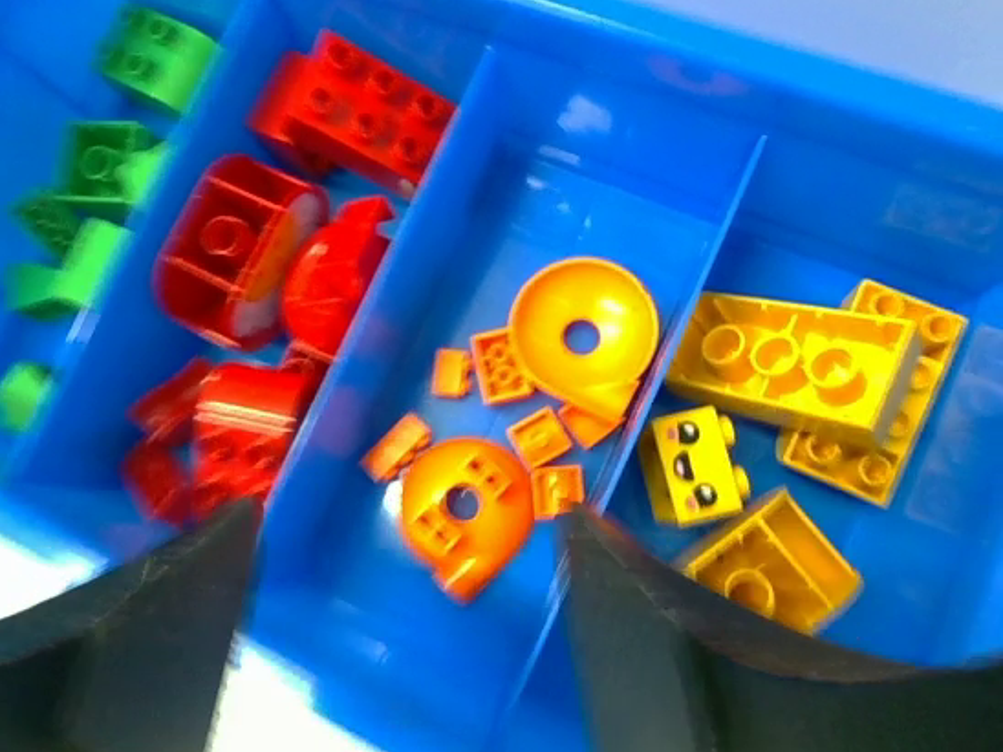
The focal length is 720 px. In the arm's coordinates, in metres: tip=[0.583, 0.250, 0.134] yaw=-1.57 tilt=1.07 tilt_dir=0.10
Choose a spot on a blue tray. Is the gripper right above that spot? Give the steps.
Blue tray: at (749, 167)
Going straight down, the gripper lands at: (465, 536)
Gap right in the image: about 0.085 m
Gap up in the image: about 0.098 m
Image right, in the arm's axes = (cos(yaw), sin(yaw)) = (cos(-1.57), sin(-1.57)) = (0.001, -1.000)
Image up, in the arm's axes = (-sin(yaw), cos(yaw)) = (1.000, 0.001)
Move = gap right * image right + gap up * image up = 0.085 * (0.001, -1.000) + 0.098 * (1.000, 0.001) = (0.098, -0.085) m
New position = tip + move = (0.583, 0.250) + (0.098, -0.085) = (0.681, 0.165) m
Length of the move = sqrt(0.098^2 + (-0.085)^2) = 0.130 m
Lined up (within 0.02 m)? 0.130 >= 0.02, so no
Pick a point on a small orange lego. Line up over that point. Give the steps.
Small orange lego: at (540, 440)
Going straight down, the gripper lands at: (465, 536)
Gap right in the image: about 0.025 m
Gap up in the image: about 0.032 m
Image right, in the arm's axes = (cos(yaw), sin(yaw)) = (cos(-1.57), sin(-1.57)) = (0.001, -1.000)
Image up, in the arm's axes = (-sin(yaw), cos(yaw)) = (1.000, 0.001)
Move = gap right * image right + gap up * image up = 0.025 * (0.001, -1.000) + 0.032 * (1.000, 0.001) = (0.032, -0.025) m
New position = tip + move = (0.583, 0.250) + (0.032, -0.025) = (0.615, 0.225) m
Length of the move = sqrt(0.032^2 + (-0.025)^2) = 0.041 m
Lined up before the move (within 0.02 m)? 0.041 >= 0.02, so no
